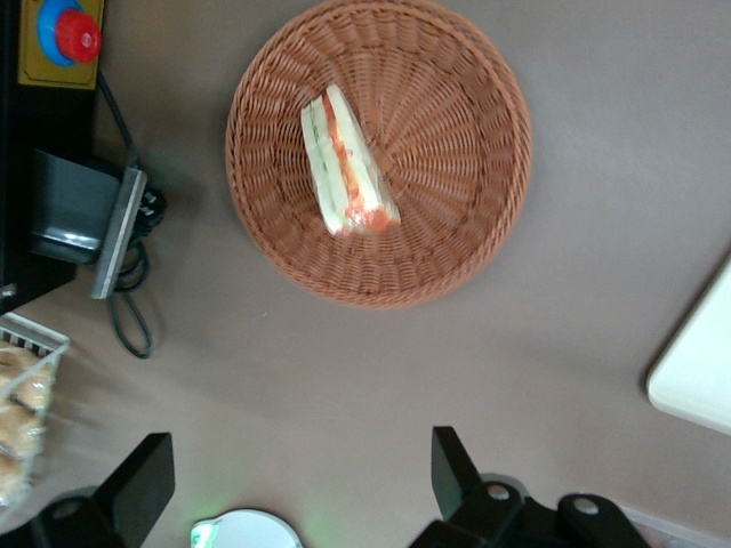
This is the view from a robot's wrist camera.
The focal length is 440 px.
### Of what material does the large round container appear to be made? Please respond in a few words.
Woven wicker

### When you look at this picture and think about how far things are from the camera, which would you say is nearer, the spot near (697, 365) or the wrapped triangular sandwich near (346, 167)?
That's the wrapped triangular sandwich.

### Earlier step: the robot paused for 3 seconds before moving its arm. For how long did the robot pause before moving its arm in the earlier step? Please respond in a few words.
3 seconds

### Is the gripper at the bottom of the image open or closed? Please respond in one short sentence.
The gripper is open.

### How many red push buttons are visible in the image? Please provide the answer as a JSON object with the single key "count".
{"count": 1}

